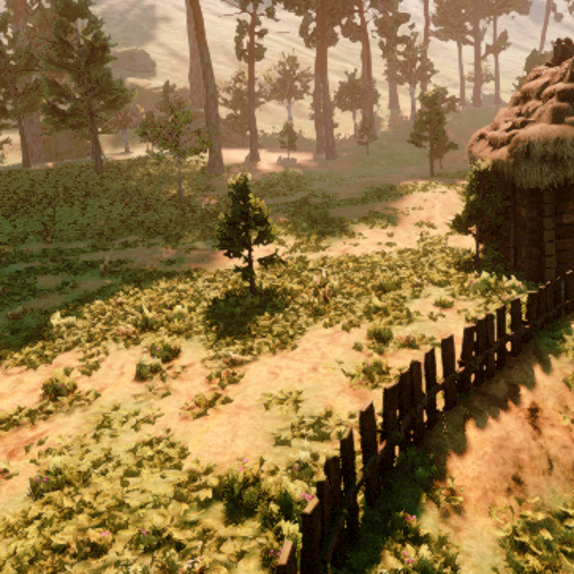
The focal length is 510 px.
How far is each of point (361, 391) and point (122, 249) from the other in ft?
50.7

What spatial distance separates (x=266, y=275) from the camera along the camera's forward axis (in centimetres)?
1666

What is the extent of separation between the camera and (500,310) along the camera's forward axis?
945 cm

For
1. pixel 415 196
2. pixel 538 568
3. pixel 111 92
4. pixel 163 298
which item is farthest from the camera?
pixel 111 92

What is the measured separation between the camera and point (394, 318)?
12.1 m

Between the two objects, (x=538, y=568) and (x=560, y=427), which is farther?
(x=560, y=427)

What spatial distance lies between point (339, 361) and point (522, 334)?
12.0 ft

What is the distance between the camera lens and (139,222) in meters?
27.3

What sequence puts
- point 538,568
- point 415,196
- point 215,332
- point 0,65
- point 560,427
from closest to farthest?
point 538,568 < point 560,427 < point 215,332 < point 415,196 < point 0,65

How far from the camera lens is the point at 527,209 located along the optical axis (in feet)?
46.0

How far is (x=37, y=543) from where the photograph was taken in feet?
21.7

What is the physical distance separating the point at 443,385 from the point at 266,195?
24.6m

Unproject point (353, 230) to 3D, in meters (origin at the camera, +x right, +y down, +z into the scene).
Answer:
(2.85, -2.52, 21.28)

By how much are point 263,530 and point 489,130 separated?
16.2m

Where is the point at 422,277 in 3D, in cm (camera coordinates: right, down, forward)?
(396, -35, 1463)

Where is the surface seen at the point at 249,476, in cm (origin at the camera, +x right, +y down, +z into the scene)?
(-48, 244, 720)

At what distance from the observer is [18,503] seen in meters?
7.63

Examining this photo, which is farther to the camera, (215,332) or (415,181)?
(415,181)

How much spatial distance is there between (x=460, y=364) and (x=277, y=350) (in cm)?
400

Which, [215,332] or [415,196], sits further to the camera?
[415,196]

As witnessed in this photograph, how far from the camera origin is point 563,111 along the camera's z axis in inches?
525

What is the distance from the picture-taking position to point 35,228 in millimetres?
25488

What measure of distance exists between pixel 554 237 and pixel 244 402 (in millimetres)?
9936
